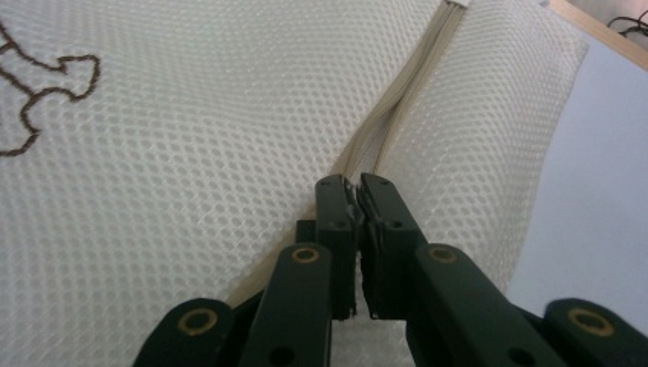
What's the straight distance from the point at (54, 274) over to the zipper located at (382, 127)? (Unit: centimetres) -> roughly 11.4 centimetres
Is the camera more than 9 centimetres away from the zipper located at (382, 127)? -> yes
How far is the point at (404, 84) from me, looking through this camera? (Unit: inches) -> roughly 5.7 inches
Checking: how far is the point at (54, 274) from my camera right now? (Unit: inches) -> roughly 3.6 inches
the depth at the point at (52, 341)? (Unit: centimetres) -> roughly 8.7 centimetres
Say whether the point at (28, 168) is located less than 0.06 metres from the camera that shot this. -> no
